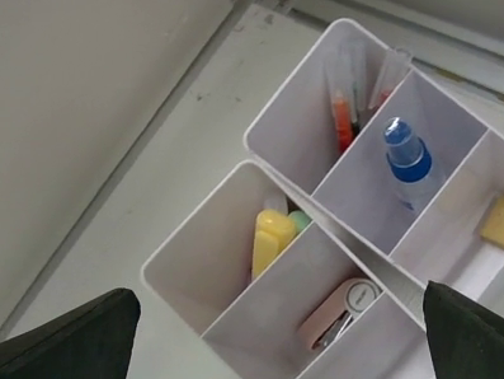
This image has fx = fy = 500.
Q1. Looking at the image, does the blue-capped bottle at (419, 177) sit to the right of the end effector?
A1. Yes

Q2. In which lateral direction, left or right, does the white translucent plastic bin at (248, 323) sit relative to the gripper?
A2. Left

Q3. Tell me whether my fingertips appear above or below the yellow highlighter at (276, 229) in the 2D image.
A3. Below

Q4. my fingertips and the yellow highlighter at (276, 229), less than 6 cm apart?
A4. No

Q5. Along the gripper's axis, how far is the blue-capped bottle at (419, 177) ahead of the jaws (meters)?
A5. 0.120 m

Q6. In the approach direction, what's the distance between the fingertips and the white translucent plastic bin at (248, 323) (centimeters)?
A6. 7.1 cm

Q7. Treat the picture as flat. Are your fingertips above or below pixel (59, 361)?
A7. Above

